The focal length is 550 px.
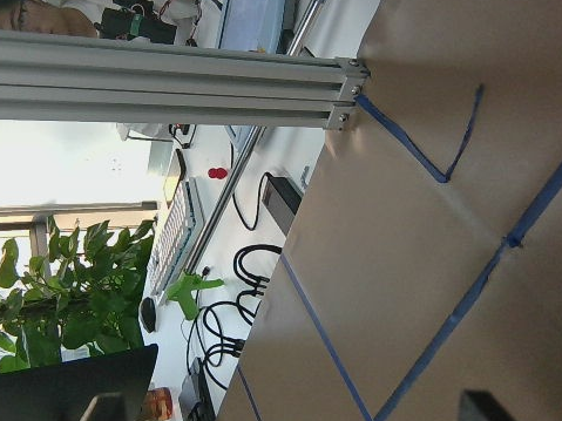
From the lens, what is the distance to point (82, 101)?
41.5 centimetres

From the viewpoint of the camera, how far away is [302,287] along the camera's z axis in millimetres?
649

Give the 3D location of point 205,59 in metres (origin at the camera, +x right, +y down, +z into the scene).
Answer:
(-0.061, -0.123, 0.440)

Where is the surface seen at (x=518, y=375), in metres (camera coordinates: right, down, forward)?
(0.163, 0.114, 0.387)

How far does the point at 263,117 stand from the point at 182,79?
0.291ft

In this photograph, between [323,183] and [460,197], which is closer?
[460,197]

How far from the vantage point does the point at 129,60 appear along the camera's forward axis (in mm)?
411

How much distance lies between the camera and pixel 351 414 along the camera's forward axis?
57.0cm

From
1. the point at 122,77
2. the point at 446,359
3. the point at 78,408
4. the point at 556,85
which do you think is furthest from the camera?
the point at 78,408

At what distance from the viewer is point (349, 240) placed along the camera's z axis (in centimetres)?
56.0

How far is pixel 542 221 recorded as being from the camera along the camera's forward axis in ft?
1.200

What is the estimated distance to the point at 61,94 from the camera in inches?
15.93

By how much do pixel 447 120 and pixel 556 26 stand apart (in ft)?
0.343

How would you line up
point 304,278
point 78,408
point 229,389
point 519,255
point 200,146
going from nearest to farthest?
point 519,255 → point 304,278 → point 229,389 → point 78,408 → point 200,146

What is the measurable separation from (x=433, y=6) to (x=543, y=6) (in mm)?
101

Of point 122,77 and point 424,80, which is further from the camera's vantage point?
point 424,80

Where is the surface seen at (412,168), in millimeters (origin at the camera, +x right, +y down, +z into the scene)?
(112, -36, 473)

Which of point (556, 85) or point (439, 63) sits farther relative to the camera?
point (439, 63)

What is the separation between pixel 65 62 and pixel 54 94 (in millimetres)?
27

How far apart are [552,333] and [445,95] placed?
19.1cm

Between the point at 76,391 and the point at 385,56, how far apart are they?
0.839 meters

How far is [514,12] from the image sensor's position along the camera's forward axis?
1.239ft

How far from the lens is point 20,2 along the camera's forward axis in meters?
1.303
